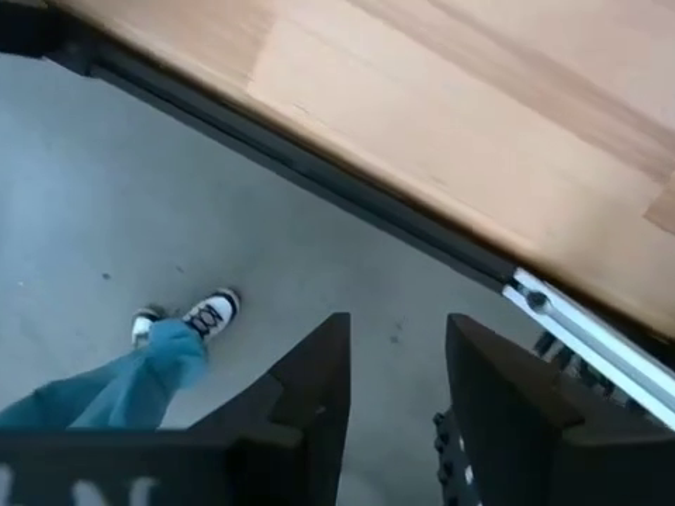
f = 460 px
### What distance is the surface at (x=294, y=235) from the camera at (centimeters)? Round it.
112 centimeters

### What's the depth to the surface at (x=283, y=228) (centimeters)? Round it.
112 centimeters

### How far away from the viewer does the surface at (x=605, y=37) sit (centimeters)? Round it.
23 centimeters

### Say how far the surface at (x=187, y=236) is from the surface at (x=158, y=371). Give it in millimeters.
348 millimeters

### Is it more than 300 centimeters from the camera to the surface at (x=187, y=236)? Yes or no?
no

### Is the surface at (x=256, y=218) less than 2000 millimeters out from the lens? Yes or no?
yes

